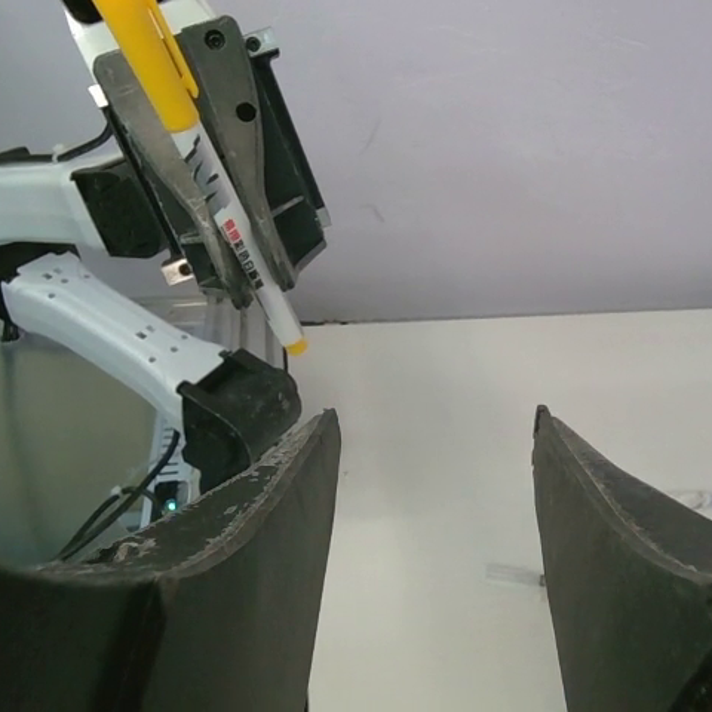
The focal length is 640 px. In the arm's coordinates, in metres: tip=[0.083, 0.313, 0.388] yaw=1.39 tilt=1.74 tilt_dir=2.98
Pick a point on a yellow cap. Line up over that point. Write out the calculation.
Yellow cap: pixel (143, 40)
Spot straight below the gripper: below the image
Error right in the image: about -0.088 m
Error up in the image: about 0.090 m
Image right, in the arm's axes = (cos(yaw), sin(yaw)) = (cos(1.39), sin(1.39)) = (0.180, 0.984)
Image up, in the arm's axes = (-sin(yaw), cos(yaw)) = (-0.984, 0.180)
Move = error right * image right + error up * image up = -0.088 * (0.180, 0.984) + 0.090 * (-0.984, 0.180) = (-0.104, -0.070) m
New position = tip + move = (0.083, 0.313) + (-0.104, -0.070) = (-0.021, 0.243) m
Length of the move = sqrt((-0.104)^2 + (-0.070)^2) = 0.125 m
Lined up before moving (within 0.02 m)? 0.125 >= 0.02, so no
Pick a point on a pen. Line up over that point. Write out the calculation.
Pen: pixel (172, 92)
Spot straight below the gripper: below the image
Error right in the image: about -0.083 m
Error up in the image: about 0.092 m
Image right, in the arm's axes = (cos(yaw), sin(yaw)) = (cos(1.39), sin(1.39)) = (0.180, 0.984)
Image up, in the arm's axes = (-sin(yaw), cos(yaw)) = (-0.984, 0.180)
Move = error right * image right + error up * image up = -0.083 * (0.180, 0.984) + 0.092 * (-0.984, 0.180) = (-0.105, -0.065) m
New position = tip + move = (0.083, 0.313) + (-0.105, -0.065) = (-0.022, 0.248) m
Length of the move = sqrt((-0.105)^2 + (-0.065)^2) = 0.123 m
Lined up before moving (within 0.02 m)? 0.123 >= 0.02, so no
